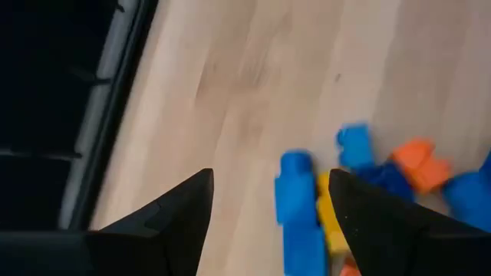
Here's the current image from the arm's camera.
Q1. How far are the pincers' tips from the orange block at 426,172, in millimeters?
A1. 118 mm

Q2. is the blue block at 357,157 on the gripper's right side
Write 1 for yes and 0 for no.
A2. 1

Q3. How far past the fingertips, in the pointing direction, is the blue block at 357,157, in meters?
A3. 0.069 m

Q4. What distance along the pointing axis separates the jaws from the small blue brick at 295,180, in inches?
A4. 2.9 in

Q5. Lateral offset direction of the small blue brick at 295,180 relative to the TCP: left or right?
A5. Right

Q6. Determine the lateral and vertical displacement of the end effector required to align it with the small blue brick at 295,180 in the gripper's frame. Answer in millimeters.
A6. 27 mm right and 39 mm down

